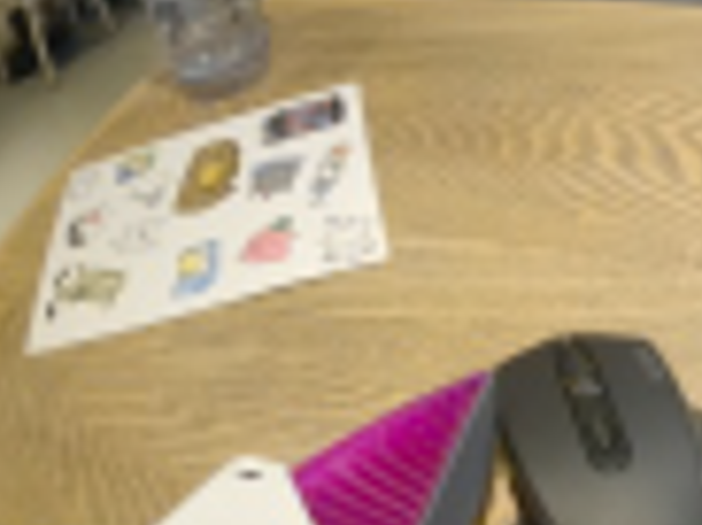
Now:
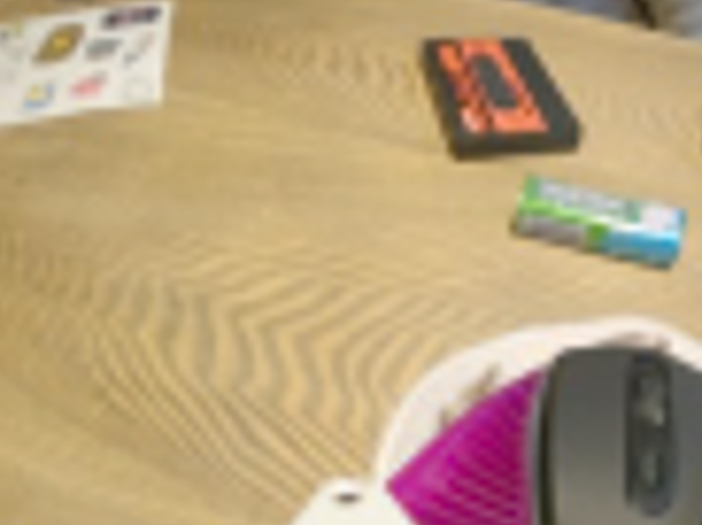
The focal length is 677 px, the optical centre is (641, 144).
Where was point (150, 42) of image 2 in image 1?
[344, 156]
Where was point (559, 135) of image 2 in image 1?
out of view
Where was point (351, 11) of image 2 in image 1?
[614, 65]
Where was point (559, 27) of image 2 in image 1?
out of view
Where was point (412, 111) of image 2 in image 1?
out of view
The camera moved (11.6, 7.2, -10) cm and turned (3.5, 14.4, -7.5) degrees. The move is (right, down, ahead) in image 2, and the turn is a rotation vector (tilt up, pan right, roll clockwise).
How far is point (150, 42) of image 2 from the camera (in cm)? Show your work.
In image 1: (344, 156)
Lens distortion: too large to triangulate
Depth by eye ≈ 38.8 cm
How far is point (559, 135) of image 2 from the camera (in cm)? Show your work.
In image 1: out of view, so can't triangulate
Depth by eye ≈ 40.0 cm
